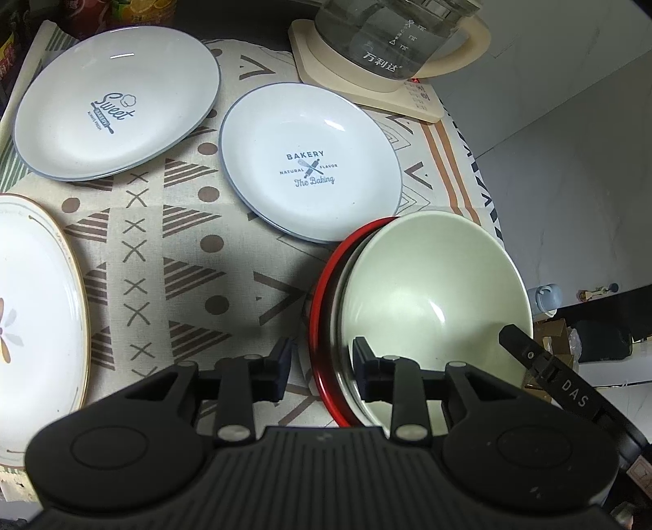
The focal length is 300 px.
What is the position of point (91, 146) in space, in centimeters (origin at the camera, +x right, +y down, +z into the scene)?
(-20.0, -10.8, 18.8)

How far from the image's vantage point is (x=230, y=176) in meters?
0.206

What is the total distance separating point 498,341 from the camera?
0.174m

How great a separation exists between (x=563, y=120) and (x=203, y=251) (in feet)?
3.262

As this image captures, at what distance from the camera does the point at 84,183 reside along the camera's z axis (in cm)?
18.2

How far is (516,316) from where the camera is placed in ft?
0.587

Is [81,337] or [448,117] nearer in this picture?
[81,337]

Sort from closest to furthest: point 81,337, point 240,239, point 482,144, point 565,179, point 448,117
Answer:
point 81,337 → point 240,239 → point 448,117 → point 565,179 → point 482,144

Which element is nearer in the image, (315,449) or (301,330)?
(315,449)

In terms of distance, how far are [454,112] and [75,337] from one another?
2.771 ft

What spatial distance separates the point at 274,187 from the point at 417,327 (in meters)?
0.161

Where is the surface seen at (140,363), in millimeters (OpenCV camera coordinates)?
(-126, 63, 176)

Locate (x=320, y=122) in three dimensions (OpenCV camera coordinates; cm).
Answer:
(-0.2, -15.0, 28.0)

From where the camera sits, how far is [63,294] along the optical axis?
14.8 centimetres

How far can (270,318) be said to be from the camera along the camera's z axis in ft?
0.741

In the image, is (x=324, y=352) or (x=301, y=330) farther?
(x=301, y=330)

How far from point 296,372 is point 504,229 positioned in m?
0.945

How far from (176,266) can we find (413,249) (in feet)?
0.548

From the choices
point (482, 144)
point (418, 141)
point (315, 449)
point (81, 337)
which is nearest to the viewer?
point (315, 449)

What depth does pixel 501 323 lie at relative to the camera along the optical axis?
187 mm

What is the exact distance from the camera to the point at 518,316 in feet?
0.582

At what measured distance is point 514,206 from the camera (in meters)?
0.841

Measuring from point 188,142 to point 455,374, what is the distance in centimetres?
25.9
